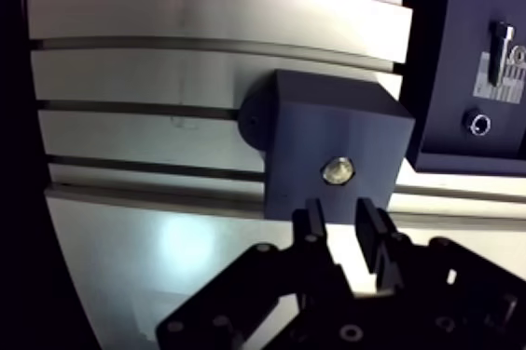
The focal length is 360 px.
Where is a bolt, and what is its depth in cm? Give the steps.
Position in the image: (338, 171)
Endpoints: (324, 180), (351, 163)
Span in pixels = sqrt((351 - 324)^2 + (180 - 163)^2) = 32 px
Actual span ≈ 1.8 cm
Depth = focal length * actual span / span in pixels = 360 * 1.8 / 32 = 20.2 cm
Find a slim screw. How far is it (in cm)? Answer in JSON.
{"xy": [502, 42], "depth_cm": 20.7}
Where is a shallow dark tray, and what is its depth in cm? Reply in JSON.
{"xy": [447, 93], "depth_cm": 23.7}
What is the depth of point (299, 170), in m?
0.196
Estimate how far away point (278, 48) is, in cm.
23.4
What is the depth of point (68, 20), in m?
0.205
